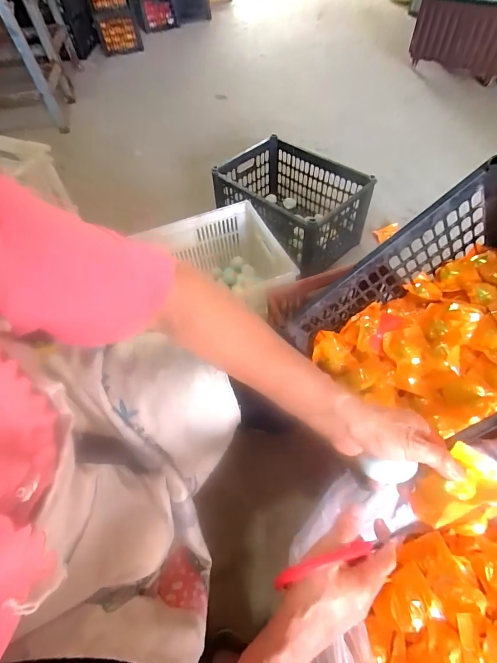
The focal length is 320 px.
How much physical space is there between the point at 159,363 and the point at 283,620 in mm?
275

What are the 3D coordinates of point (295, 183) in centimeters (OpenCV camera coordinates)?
(18.0, -56.1, 122.8)

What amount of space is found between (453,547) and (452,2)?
2221mm

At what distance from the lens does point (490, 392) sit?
524 millimetres

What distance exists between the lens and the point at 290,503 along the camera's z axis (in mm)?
717

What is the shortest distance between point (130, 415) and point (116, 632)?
213 millimetres

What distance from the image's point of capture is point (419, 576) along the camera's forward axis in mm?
466

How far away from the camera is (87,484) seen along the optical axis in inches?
13.24

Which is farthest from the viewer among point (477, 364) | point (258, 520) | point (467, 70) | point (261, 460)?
point (467, 70)

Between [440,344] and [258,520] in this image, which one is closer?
[440,344]

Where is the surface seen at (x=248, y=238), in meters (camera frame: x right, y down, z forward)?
(0.001, -0.267, 0.932)

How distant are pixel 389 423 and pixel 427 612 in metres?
0.338

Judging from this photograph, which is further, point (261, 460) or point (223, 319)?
point (261, 460)

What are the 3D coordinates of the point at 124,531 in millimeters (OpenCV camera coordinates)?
(-143, 231, 374)

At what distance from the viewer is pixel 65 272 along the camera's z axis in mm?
233

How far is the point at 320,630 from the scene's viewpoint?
0.267m

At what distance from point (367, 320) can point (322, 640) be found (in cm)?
47.8

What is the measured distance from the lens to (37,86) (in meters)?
1.789

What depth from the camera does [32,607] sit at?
20.2cm

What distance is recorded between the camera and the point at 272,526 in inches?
27.57

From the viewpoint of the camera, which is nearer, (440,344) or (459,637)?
(459,637)

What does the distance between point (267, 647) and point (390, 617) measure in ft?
1.022

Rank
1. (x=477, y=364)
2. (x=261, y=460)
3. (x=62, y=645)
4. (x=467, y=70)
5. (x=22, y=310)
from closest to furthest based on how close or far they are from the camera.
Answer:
(x=22, y=310) < (x=62, y=645) < (x=477, y=364) < (x=261, y=460) < (x=467, y=70)
